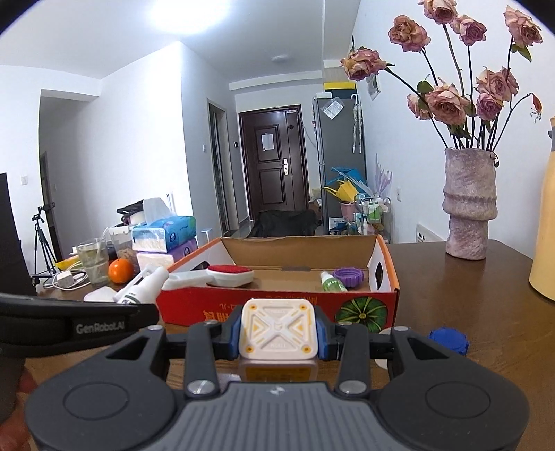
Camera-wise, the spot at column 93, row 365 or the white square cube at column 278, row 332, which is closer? spot at column 93, row 365
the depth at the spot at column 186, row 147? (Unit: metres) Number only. 2.639
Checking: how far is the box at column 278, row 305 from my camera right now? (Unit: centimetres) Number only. 12.6
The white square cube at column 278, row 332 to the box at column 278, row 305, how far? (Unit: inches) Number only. 0.7
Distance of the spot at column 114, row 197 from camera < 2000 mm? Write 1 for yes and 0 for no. 0
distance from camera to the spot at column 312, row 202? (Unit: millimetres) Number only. 4465
